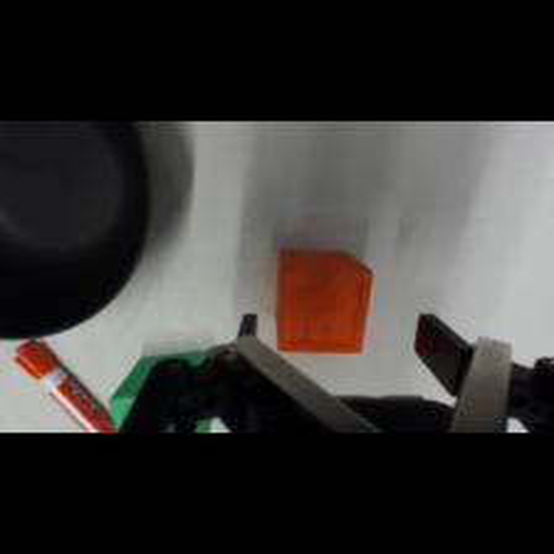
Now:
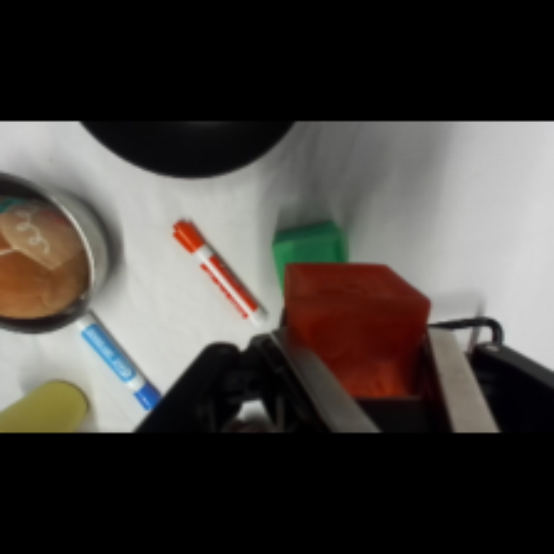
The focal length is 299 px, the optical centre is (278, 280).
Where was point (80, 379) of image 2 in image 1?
out of view
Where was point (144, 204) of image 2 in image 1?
out of view
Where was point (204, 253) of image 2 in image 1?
[52, 379]
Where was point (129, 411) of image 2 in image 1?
out of view
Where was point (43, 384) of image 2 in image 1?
out of view
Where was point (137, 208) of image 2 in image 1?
out of view
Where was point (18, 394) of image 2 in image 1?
out of view
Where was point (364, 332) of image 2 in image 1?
moved
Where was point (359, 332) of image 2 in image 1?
moved
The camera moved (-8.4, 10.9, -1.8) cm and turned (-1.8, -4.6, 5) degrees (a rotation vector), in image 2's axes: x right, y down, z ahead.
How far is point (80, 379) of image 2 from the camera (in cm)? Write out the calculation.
Same point in image 1: out of view, so can't triangulate
Estimated depth ≈ 32.6 cm
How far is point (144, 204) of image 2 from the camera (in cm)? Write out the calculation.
Same point in image 1: out of view, so can't triangulate
Estimated depth ≈ 26.6 cm
